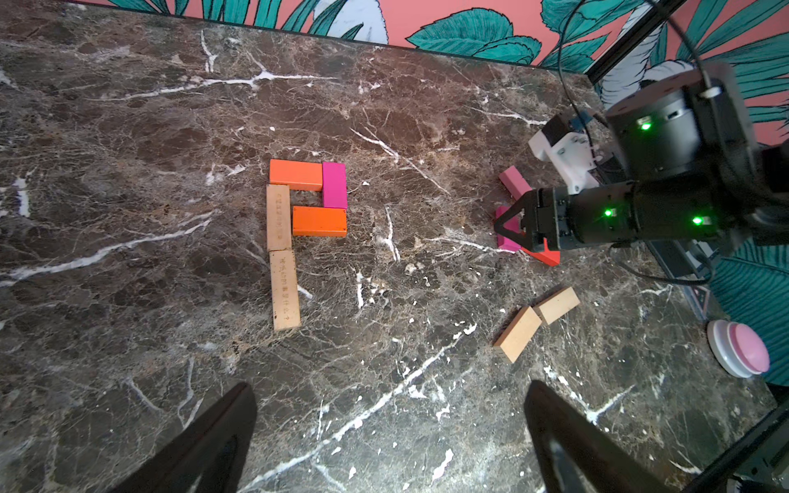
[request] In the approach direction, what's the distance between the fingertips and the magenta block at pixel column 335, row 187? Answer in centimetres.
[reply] 26.7 cm
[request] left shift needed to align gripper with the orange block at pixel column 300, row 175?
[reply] Yes
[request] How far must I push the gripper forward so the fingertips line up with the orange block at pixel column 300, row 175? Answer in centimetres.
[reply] 26.4 cm
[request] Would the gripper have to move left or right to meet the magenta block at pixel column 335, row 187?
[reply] Left
